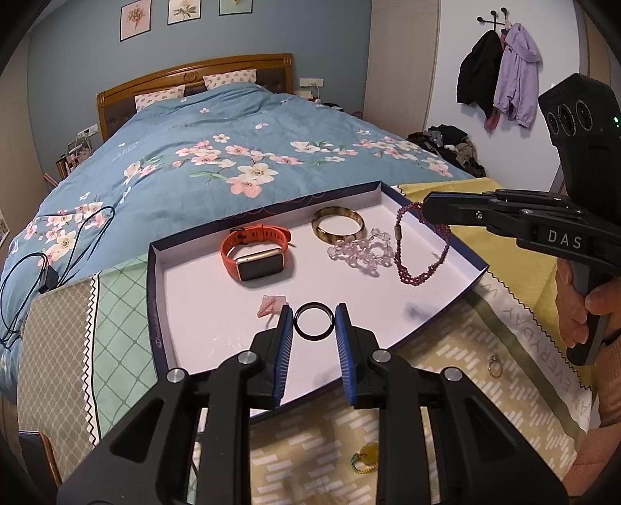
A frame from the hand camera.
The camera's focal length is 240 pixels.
Input: How far is point <241, 390> from point <392, 267> in inches? Tell me briefly.
Output: About 7.9in apart.
Input: Point <214, 277> is less than 15in from camera, true?
Output: yes
Input: So how far away from us is point <392, 267> in this picture in inches? Tell me briefly.
Output: Around 9.1in.
Input: Depth estimate for point <390, 161>, please. Use inches. Answer in a sentence.
Output: I'd say 26.3in.
Input: Is point <300, 422> farther from the camera than point <470, 234>, or is it the other way around? Answer in a sentence.
Output: I'd go with point <470, 234>.
Input: Please compare point <339, 447> and point <241, 390> and say which is nearer to the camera. Tell me briefly.
Output: Point <241, 390>.
